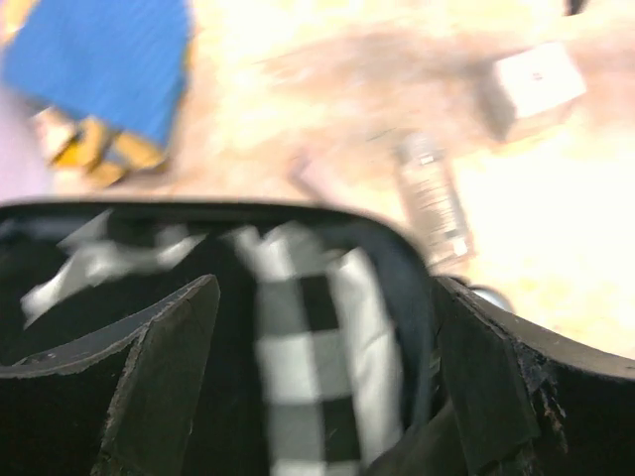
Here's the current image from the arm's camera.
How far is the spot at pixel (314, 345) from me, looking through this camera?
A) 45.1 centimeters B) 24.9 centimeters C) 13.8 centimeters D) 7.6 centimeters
B
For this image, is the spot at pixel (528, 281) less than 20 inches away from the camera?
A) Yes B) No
A
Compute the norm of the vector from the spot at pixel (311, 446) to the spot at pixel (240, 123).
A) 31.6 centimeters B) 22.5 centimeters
A
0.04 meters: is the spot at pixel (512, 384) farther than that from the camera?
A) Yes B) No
A
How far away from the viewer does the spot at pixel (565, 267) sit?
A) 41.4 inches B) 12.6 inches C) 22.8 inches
B
